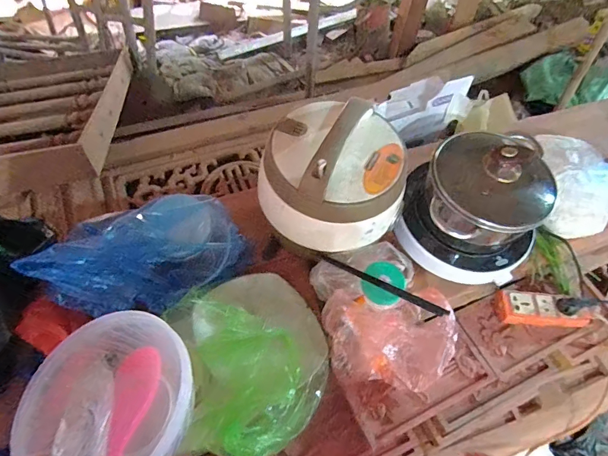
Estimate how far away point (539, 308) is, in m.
0.711
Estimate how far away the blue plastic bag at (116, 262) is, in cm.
63.6
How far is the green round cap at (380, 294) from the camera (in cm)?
65.6
